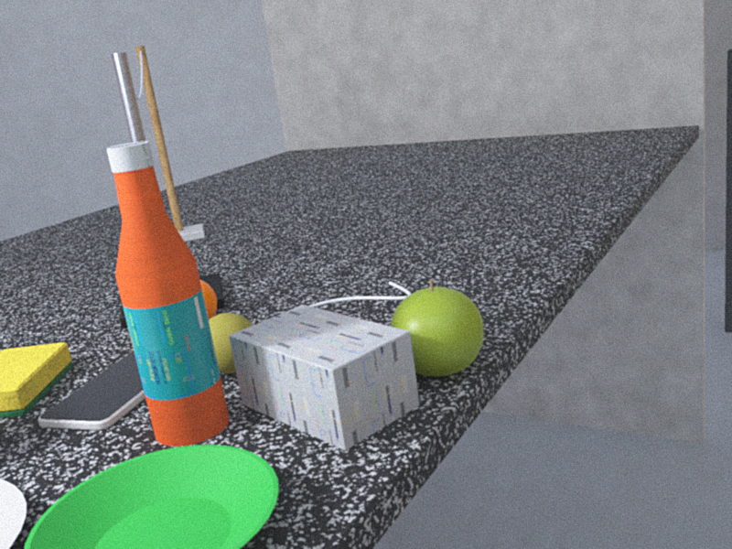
the bottle @ column 165, row 308–the phone @ column 99, row 399 distance: 173 mm
the spot at column 123, row 452–the sponge @ column 30, row 376 distance: 168 mm
the spot at column 129, row 498–the box @ column 327, row 373 distance: 156 mm
the spot at column 7, row 416–the spot at column 486, row 333 distance: 447 mm
